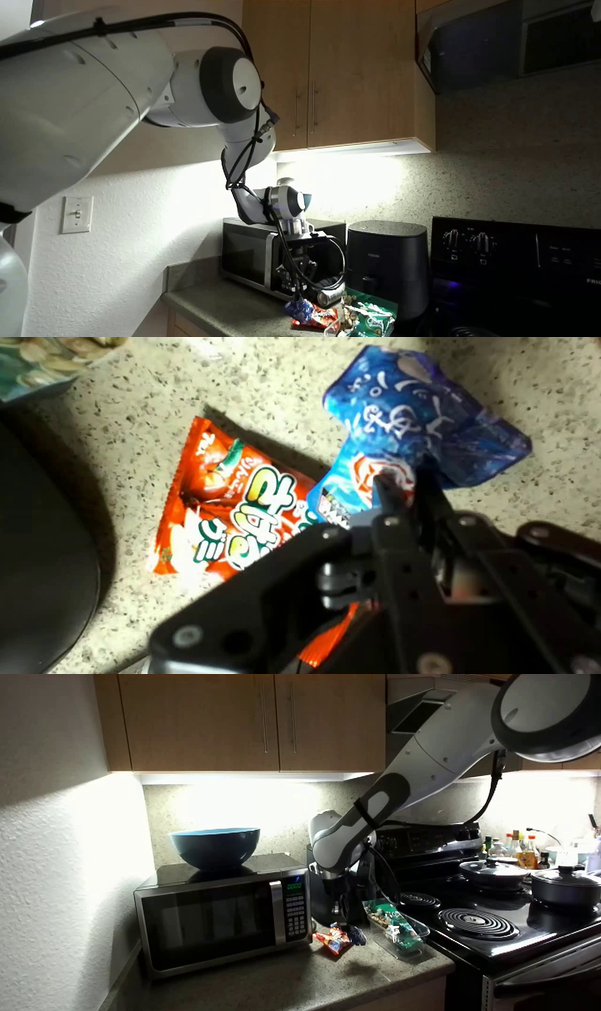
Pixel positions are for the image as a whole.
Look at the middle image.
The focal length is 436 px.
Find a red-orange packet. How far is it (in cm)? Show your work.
Location: (222, 486)
Edges: (218, 576), (260, 452)
Size in pixels = √((260 - 218)² + (576 - 452)²) = 131 px
Physical size ≈ 8.5 cm
Distance = focal length × physical size / size in pixels = 436 × 8.5 / 131 = 28.3 cm
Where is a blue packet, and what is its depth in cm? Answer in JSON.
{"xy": [390, 409], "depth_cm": 16.3}
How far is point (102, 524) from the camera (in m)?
0.300
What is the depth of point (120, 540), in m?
0.301
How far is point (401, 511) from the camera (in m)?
0.138
